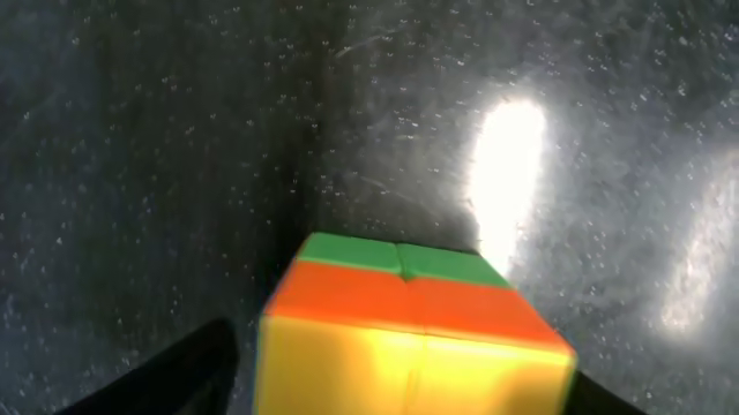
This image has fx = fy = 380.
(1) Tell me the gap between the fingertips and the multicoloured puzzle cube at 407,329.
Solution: Close to 34 mm.
